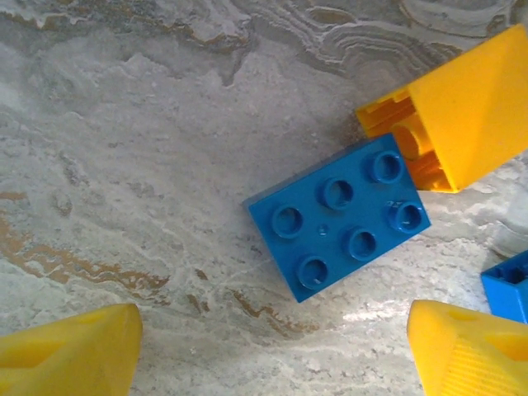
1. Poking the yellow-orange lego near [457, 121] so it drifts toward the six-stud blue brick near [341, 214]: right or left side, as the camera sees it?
Right.
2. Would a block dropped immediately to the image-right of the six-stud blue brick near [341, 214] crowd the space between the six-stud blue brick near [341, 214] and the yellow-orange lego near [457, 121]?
Yes.
